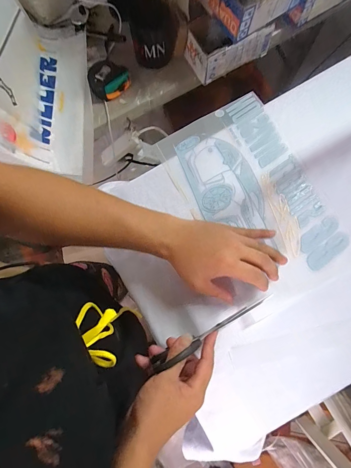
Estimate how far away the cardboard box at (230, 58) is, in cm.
59.8
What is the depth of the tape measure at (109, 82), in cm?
60.5
